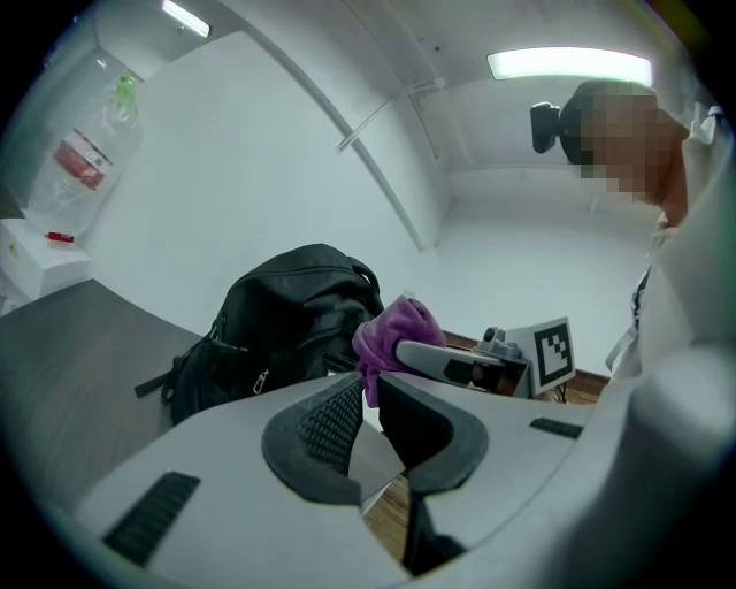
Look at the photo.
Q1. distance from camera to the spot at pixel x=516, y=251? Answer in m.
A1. Roughly 1.362 m.

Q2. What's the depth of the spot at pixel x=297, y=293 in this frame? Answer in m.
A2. Roughly 0.223 m.

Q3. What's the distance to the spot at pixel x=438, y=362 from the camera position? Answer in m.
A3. Roughly 0.152 m.

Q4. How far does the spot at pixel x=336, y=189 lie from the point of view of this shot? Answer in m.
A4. Roughly 0.941 m.

